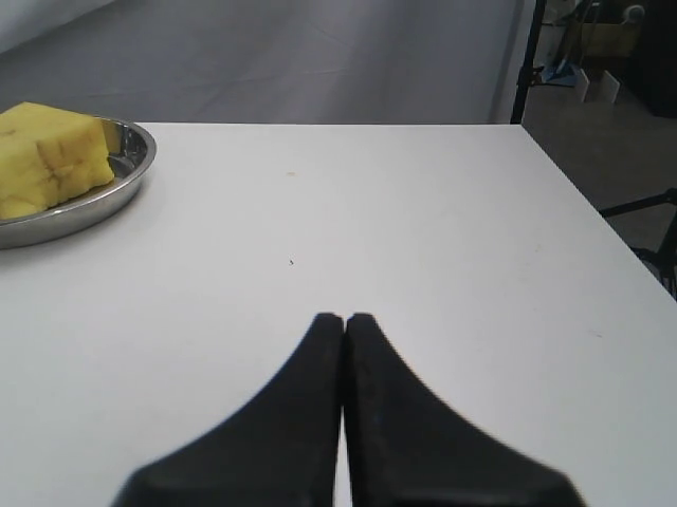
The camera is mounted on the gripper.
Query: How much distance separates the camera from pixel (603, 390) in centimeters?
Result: Approx. 33.1 centimeters.
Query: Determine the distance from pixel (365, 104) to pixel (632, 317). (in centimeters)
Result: Approx. 76.9 centimeters.
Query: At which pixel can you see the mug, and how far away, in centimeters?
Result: I can't see the mug here.
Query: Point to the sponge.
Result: (48, 157)
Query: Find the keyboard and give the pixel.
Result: I can't answer that: there isn't a keyboard in the photo.
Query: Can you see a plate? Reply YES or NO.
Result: YES.
